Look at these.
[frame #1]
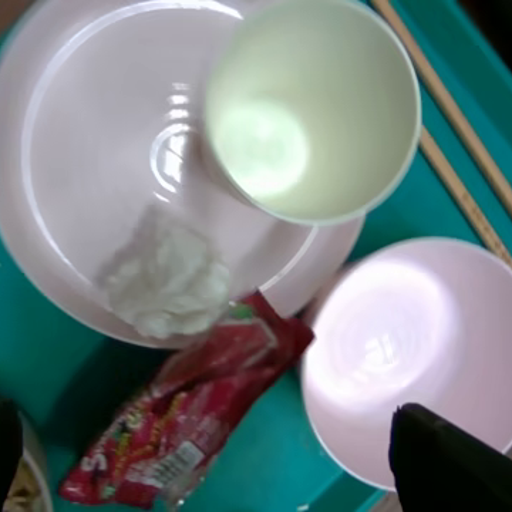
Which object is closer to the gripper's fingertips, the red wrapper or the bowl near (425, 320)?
red wrapper
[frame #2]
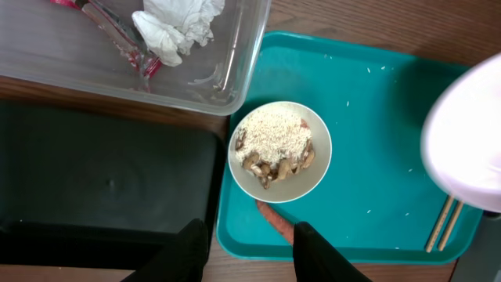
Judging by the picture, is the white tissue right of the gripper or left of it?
left
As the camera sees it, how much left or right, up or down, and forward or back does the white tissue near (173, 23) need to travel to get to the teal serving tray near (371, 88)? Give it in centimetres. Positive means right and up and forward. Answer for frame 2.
[+23.3, -4.6, +8.6]
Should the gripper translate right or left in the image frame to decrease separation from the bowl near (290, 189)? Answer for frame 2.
right
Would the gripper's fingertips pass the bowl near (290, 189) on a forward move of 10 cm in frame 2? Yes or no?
no
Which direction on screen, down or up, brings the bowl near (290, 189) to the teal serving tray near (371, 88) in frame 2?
up
